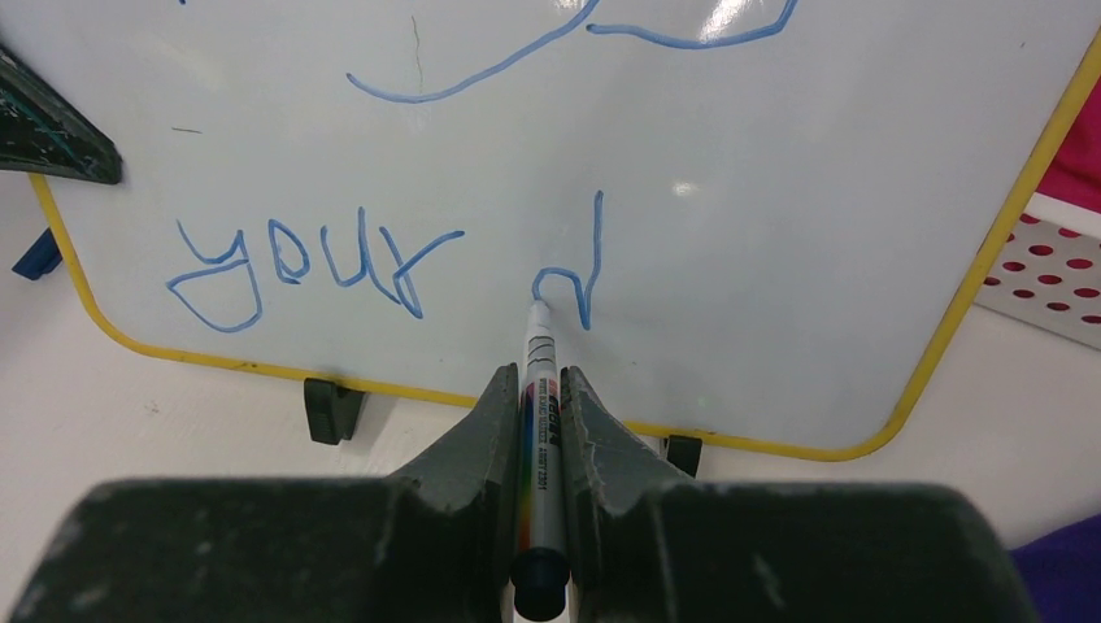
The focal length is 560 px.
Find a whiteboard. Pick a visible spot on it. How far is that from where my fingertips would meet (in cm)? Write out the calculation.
Where the fingertips would meet: pixel (541, 376), depth ≈ 15.0 cm
Whiteboard: pixel (747, 158), depth ≈ 18.4 cm
Ahead = object depth - fingertip depth = 18.4 - 15.0 = 3.4 cm
Right of the fingertips ≈ 6.7 cm
Down from the fingertips ≈ -6.7 cm
Straight-line distance = √(ahead² + right² + down²) = √(3.4² + 6.7² + (-6.7)²) = 10.1 cm
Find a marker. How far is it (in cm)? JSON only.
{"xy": [540, 565], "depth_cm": 8.5}
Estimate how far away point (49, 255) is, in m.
0.308
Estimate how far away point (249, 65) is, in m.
0.192
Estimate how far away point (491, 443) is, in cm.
9.2
